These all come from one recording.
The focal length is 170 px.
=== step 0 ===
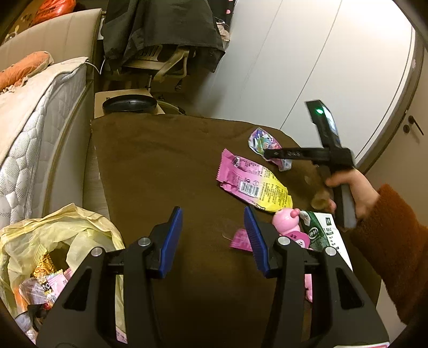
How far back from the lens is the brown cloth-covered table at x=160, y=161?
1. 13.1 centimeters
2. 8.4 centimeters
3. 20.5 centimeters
3
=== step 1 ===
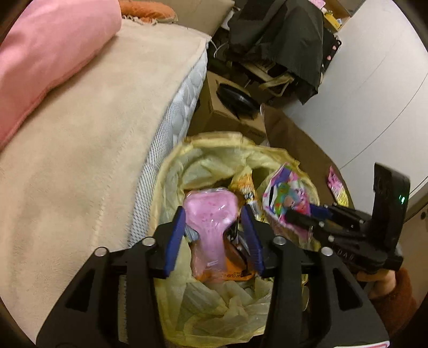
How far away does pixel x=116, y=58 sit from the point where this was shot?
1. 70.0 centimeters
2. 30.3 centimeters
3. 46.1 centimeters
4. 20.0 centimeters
4
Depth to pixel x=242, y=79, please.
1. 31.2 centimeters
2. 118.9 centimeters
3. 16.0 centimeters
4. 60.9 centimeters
2
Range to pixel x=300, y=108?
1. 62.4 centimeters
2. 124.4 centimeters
2
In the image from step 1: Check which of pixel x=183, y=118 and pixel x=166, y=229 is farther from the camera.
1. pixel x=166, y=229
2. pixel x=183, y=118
2
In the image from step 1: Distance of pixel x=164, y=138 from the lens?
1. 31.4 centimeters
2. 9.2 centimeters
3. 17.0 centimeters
3
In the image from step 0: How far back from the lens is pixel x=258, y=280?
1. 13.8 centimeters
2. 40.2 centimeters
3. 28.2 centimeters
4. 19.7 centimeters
1
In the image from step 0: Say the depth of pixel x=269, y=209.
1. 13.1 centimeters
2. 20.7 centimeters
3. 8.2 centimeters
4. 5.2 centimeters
2
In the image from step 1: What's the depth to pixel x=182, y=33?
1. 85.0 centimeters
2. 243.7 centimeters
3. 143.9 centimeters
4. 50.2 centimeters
4
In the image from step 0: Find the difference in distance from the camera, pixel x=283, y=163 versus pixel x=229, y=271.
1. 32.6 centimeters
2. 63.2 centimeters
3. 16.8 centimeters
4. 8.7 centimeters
3
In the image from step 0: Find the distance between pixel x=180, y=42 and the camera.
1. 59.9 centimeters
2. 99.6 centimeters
1
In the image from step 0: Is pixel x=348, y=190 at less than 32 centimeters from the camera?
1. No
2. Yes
2
